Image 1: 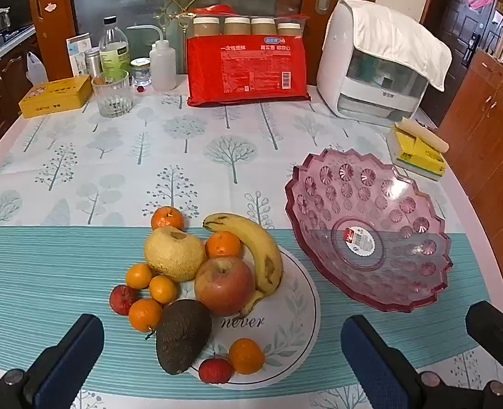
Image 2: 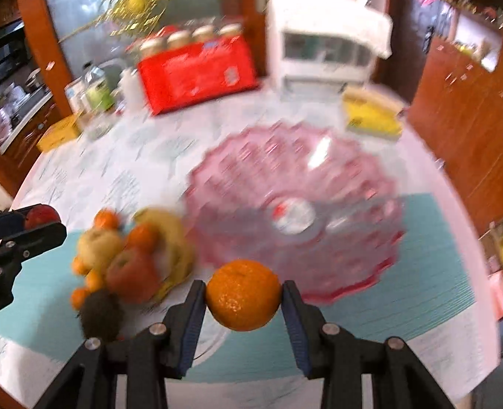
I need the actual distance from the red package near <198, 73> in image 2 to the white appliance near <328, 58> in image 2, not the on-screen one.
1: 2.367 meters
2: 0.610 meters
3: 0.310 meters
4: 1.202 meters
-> 3: 0.310 meters
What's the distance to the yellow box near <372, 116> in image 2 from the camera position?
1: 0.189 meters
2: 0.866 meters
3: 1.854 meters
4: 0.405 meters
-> 4: 0.405 meters
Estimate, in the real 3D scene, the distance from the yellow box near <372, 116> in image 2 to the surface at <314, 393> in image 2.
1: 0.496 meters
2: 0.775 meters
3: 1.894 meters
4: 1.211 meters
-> 1: 0.496 meters
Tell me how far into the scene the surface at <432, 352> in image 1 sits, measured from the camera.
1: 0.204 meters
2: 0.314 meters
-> 2: 0.314 meters
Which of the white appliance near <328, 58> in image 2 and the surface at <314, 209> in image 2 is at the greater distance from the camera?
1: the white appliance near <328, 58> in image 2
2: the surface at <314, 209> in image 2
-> 1: the white appliance near <328, 58> in image 2
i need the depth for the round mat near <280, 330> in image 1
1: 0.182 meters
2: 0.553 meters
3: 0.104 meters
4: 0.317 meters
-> 4: 0.317 meters
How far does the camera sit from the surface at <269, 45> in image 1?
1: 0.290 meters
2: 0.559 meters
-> 2: 0.559 meters
